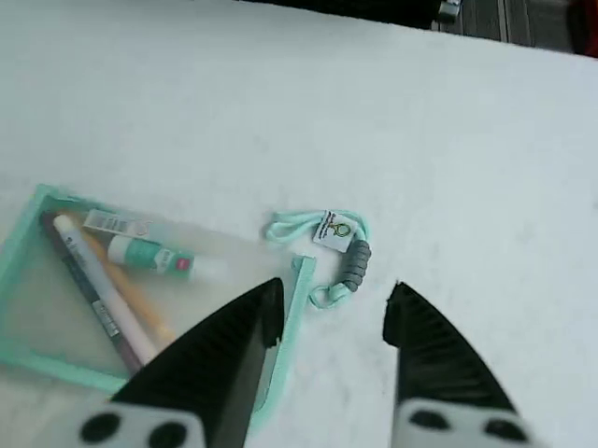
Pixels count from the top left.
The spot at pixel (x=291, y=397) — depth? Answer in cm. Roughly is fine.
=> 29 centimetres
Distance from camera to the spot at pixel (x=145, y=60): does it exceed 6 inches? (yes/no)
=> Yes
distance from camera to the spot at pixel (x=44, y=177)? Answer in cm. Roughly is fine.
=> 33 centimetres
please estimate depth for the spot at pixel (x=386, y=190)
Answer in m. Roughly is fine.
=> 0.35 metres
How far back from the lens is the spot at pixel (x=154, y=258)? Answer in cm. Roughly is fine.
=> 30 centimetres
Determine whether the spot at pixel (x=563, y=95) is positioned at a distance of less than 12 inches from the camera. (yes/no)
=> No
